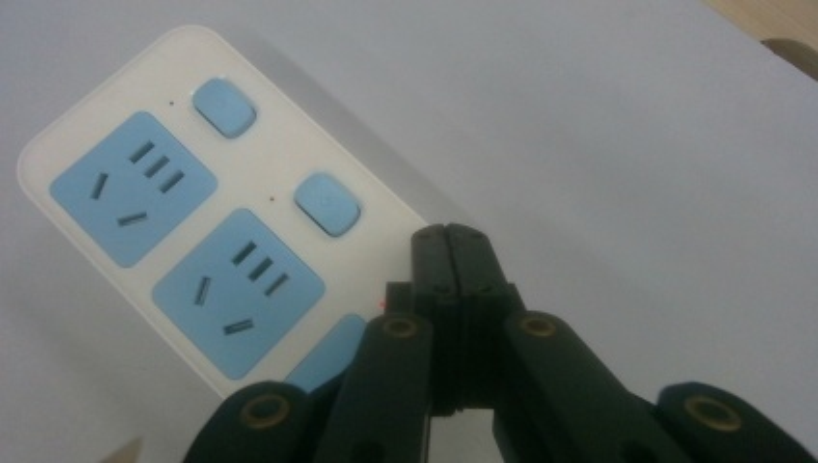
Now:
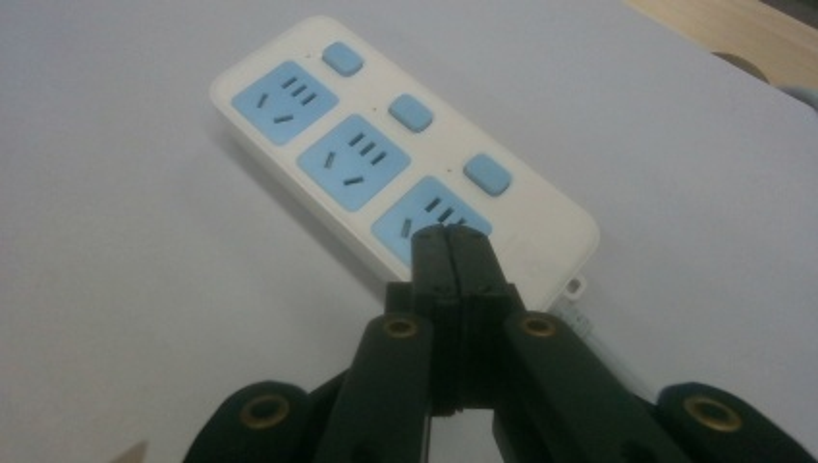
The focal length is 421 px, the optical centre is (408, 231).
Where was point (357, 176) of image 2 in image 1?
[244, 318]
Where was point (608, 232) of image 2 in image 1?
[606, 340]
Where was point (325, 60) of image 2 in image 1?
[197, 110]
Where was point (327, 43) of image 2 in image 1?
[201, 78]
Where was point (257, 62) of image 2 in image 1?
[92, 115]
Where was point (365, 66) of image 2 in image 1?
[260, 120]
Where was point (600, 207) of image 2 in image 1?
[598, 303]
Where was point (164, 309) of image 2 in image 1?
out of view
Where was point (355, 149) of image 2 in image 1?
[242, 270]
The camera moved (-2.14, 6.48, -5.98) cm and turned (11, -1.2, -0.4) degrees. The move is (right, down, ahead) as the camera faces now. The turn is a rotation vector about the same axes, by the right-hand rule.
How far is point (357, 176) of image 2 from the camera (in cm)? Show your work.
Match in image 1: (244, 318)
Lens distortion: small
With the camera's turn undone = (244, 318) rotated by (-11, 1.2, 0.4) degrees = (244, 405)
Parallax in y = 405 − 176 = 229 px
Pixels from centre = 405 − 231 = 174 px
Depth = (focal length × move down − pixels from centre × move ahead) / parallax = (421 × 6.48 − 174 × (-5.98)) / 229 = (2728.08 − (-1040.52)) / 229 = 3768.6 / 229 = 16.5 cm
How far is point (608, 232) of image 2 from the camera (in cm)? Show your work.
Match in image 1: (606, 340)
Lens distortion: small
With the camera's turn undone = (606, 340) rotated by (-11, 1.2, 0.4) degrees = (631, 435)
Parallax in y = 435 − 232 = 203 px
Pixels from centre = 435 − 231 = 204 px
Depth = (focal length × move down − pixels from centre × move ahead) / parallax = (421 × 6.48 − 204 × (-5.98)) / 203 = (2728.08 − (-1219.92)) / 203 = 3948 / 203 = 19.4 cm
